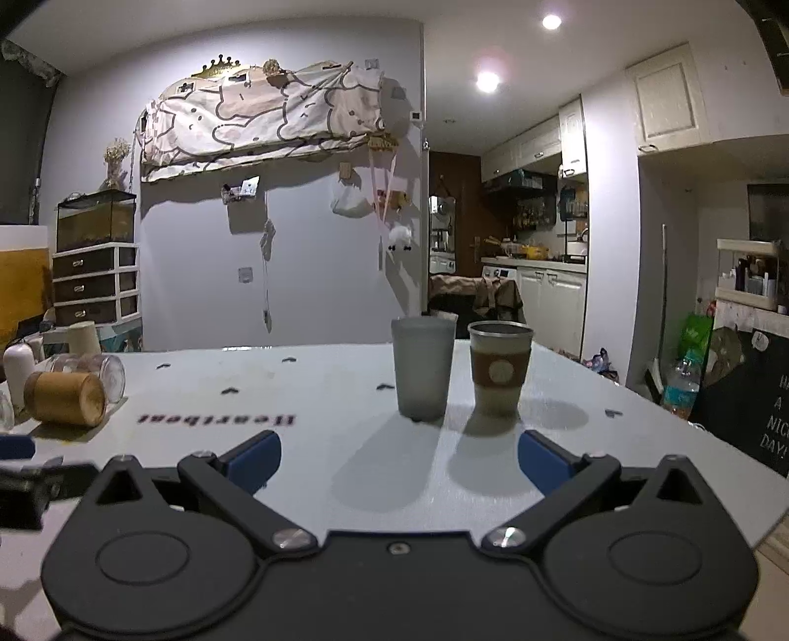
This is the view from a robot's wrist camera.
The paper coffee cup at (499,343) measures 68 mm across.
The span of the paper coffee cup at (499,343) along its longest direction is 123 mm.
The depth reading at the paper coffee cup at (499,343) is 411 mm.
